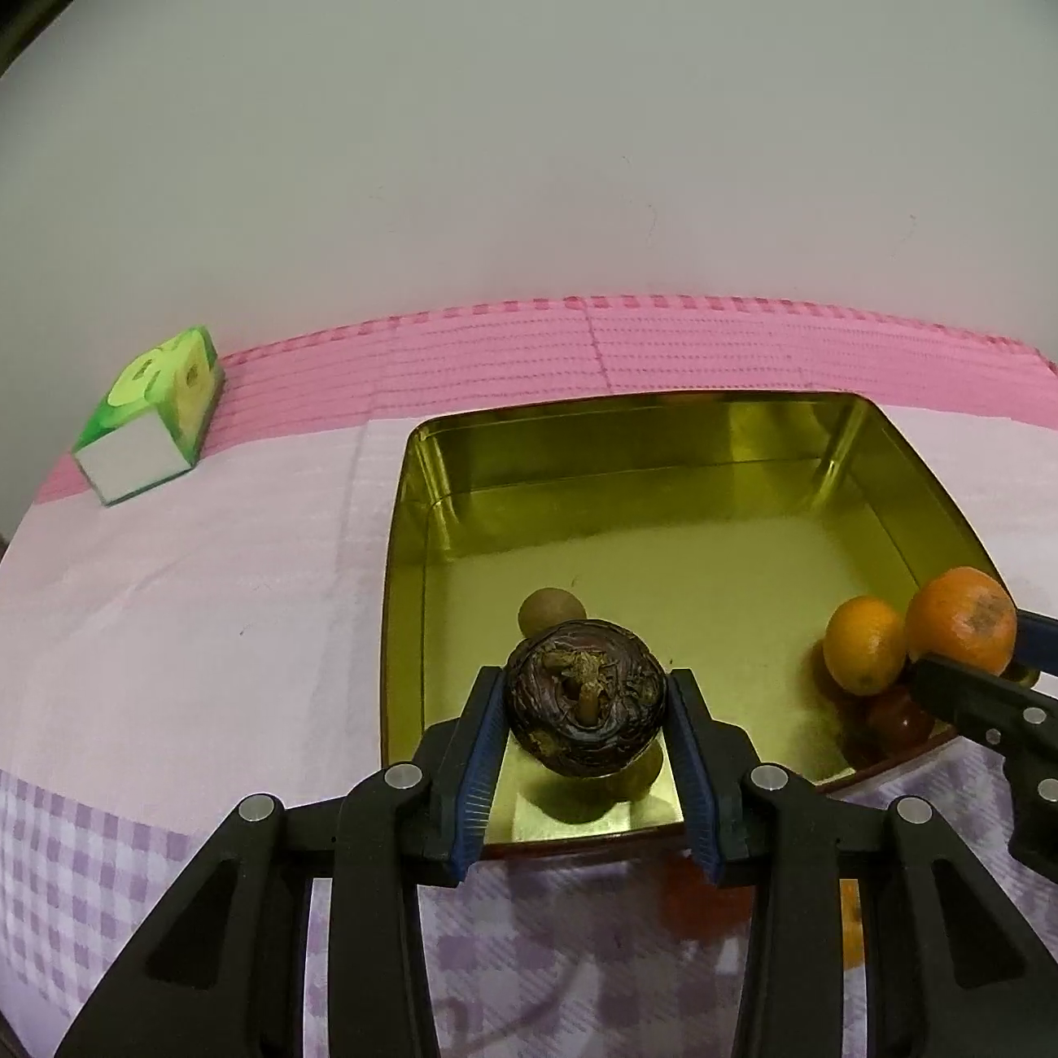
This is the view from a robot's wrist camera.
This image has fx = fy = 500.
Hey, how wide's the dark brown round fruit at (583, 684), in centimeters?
About 3.6 cm.
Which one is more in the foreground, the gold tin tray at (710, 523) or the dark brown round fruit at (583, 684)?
The dark brown round fruit is closer.
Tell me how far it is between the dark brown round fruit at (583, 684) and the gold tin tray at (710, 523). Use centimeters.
About 15.2 cm, straight-line.
